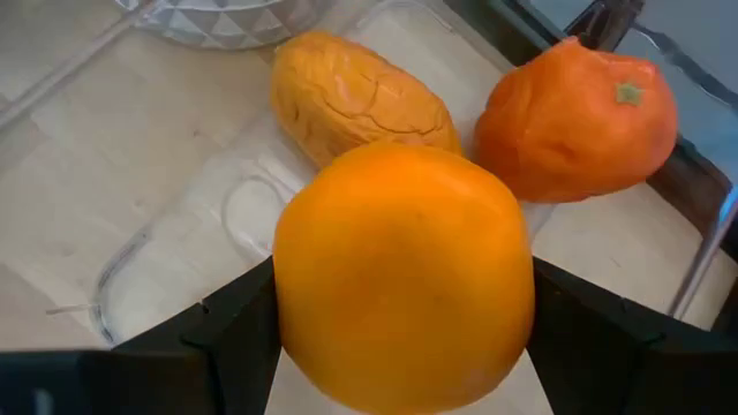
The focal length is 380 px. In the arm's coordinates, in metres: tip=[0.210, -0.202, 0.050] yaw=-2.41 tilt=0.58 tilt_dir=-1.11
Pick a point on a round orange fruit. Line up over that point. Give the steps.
Round orange fruit: pixel (405, 270)
Going straight down, the gripper lands at: (403, 269)
Error right in the picture ≈ -0.006 m
Error up in the picture ≈ -0.001 m
Picture right, in the arm's axes = (cos(yaw), sin(yaw)) = (cos(-2.41), sin(-2.41)) = (-0.744, -0.668)
Picture up, in the arm's axes = (-sin(yaw), cos(yaw)) = (0.668, -0.744)
Move = error right × picture right + error up × picture up = -0.006 × (-0.744, -0.668) + (-0.001) × (0.668, -0.744) = (0.004, 0.005) m
New position = tip + move = (0.210, -0.202) + (0.004, 0.005) = (0.214, -0.197) m
Length of the move = √(0.004² + 0.005²) = 0.006 m
Already lined up (within 0.02 m)? 0.006 < 0.02, so yes
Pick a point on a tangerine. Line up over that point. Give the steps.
Tangerine: pixel (580, 115)
Going straight down, the gripper lands at: (403, 269)
Error right in the picture ≈ 0.065 m
Error up in the picture ≈ 0.053 m
Picture right, in the arm's axes = (cos(yaw), sin(yaw)) = (cos(-2.41), sin(-2.41)) = (-0.744, -0.668)
Picture up, in the arm's axes = (-sin(yaw), cos(yaw)) = (0.668, -0.744)
Move = error right × picture right + error up × picture up = 0.065 × (-0.744, -0.668) + 0.053 × (0.668, -0.744) = (-0.013, -0.083) m
New position = tip + move = (0.210, -0.202) + (-0.013, -0.083) = (0.197, -0.285) m
Length of the move = √((-0.013)² + (-0.083)²) = 0.084 m
Already lined up (within 0.02 m)? 0.084 ≥ 0.02, so no
